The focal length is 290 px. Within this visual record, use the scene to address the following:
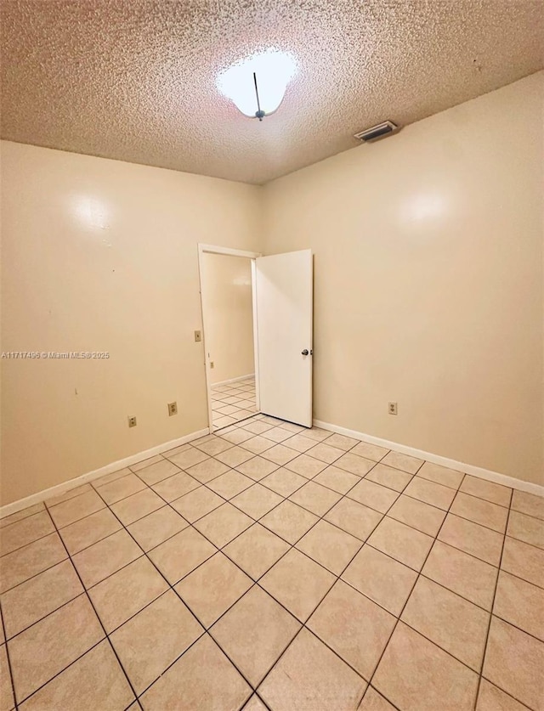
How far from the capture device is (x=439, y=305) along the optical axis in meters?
2.29

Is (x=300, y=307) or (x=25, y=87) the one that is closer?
(x=25, y=87)

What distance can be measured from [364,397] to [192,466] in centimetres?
175

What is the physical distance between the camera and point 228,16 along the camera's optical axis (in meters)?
1.30

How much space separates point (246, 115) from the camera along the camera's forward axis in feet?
5.73

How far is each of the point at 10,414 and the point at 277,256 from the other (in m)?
2.75

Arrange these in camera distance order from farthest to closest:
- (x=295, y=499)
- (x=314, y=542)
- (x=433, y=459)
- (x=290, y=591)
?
(x=433, y=459) > (x=295, y=499) > (x=314, y=542) > (x=290, y=591)

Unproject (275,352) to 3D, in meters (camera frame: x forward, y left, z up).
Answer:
(3.44, -0.05, 0.03)

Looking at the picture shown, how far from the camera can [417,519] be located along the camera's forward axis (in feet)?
6.05

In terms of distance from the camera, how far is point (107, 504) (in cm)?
211

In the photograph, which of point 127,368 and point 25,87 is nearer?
point 25,87

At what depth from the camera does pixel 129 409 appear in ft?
8.61

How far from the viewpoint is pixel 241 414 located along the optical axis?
149 inches

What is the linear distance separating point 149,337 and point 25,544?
5.47 ft

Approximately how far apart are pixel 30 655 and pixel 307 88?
320 centimetres

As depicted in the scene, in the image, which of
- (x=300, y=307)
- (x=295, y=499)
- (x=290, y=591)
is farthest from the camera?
(x=300, y=307)

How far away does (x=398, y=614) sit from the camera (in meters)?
1.29

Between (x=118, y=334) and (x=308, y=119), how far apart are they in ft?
7.48

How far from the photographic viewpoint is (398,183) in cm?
239

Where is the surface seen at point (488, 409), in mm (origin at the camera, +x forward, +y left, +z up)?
(2162, -1632, -404)

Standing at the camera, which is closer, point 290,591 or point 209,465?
point 290,591

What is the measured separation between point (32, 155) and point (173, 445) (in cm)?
261

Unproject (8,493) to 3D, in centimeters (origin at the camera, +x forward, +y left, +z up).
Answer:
(205, 188, -99)
